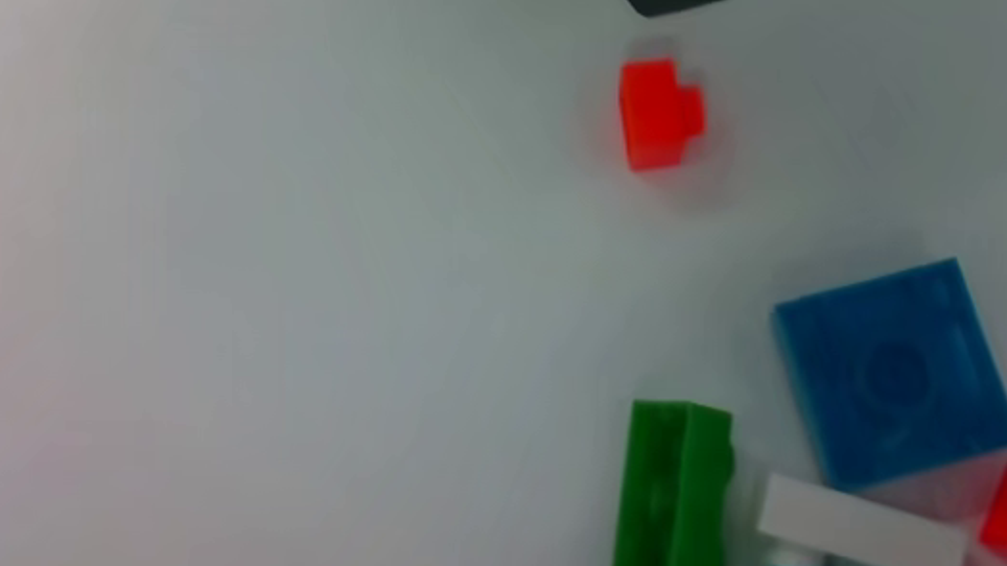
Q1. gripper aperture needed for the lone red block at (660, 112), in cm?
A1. 1.6 cm.

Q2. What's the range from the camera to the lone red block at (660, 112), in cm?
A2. 20.1 cm.

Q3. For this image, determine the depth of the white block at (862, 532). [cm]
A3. 18.1 cm.

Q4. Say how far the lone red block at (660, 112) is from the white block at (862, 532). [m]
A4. 0.075 m.

